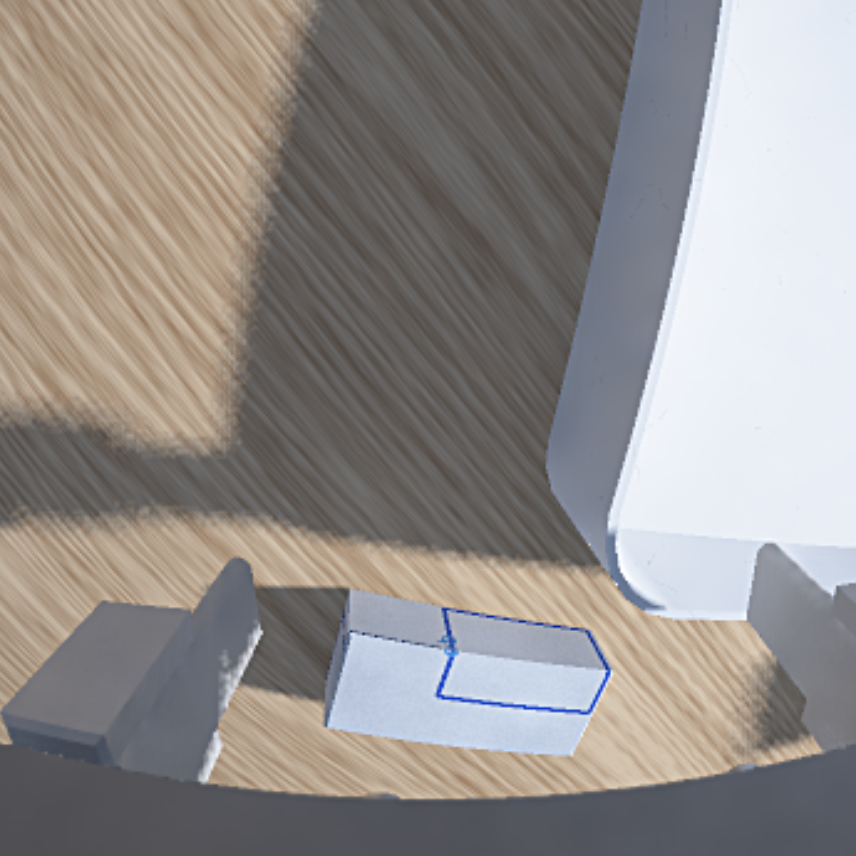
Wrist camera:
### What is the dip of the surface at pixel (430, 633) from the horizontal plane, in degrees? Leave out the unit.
89

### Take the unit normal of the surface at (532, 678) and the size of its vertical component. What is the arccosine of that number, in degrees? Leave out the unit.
2

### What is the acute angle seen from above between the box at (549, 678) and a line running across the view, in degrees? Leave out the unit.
16

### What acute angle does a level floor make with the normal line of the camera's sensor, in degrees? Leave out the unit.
72

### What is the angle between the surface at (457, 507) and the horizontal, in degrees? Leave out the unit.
0

